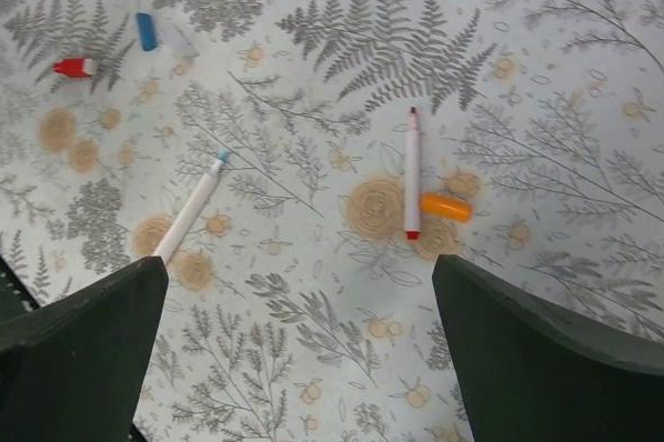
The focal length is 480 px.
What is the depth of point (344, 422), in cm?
30.6
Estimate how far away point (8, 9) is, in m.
0.46
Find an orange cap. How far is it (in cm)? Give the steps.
Location: (440, 206)
Opposite edges: (420, 199), (471, 214)
Size in the image = √((471 − 420)² + (214 − 199)²) = 53 px
Physical size ≈ 3.1 cm
Distance = focal length × physical size / size in the image = 480 × 3.1 / 53 = 28.1 cm
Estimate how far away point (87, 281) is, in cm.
38.3
